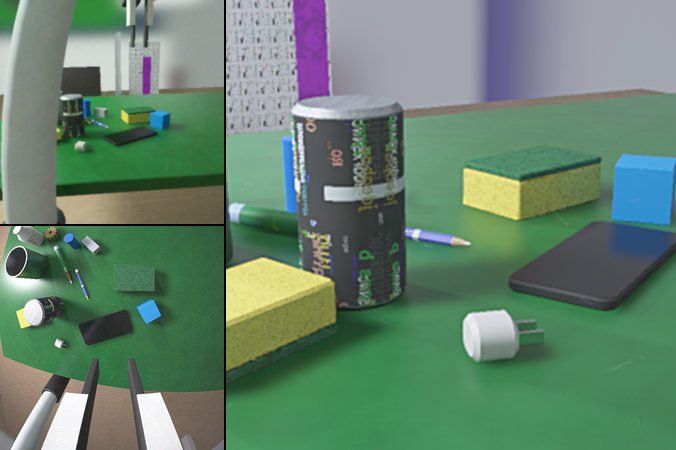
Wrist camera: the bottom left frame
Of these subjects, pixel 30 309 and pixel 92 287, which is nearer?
pixel 30 309

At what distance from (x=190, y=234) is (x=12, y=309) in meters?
0.684

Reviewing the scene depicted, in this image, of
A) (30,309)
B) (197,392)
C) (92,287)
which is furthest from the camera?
(197,392)

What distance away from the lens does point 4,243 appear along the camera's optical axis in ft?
2.668

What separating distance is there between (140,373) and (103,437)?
203.2 centimetres

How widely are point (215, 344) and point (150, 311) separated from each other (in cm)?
32.5

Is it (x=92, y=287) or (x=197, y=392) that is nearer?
(x=92, y=287)

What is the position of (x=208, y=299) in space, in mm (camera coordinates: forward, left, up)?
(341, -327, 127)

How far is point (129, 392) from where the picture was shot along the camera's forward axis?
4.391 ft

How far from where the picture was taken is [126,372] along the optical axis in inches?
17.50

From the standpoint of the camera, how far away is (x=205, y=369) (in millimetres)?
433

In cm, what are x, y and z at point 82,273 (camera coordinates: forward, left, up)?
(33.9, 8.7, 18.6)

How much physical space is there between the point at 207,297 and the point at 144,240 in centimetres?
27.7

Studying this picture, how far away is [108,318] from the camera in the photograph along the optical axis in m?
0.374

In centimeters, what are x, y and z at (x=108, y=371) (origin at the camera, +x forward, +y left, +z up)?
(44.6, 1.3, -11.8)

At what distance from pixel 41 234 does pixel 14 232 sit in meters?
0.109

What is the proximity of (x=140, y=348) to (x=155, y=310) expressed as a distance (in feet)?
0.461

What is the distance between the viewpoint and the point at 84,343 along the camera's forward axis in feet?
1.355

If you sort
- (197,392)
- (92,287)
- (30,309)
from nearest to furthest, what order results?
1. (30,309)
2. (92,287)
3. (197,392)

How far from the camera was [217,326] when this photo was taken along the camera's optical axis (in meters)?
0.369

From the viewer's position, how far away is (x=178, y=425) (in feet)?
5.265

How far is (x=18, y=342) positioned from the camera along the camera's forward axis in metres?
0.428
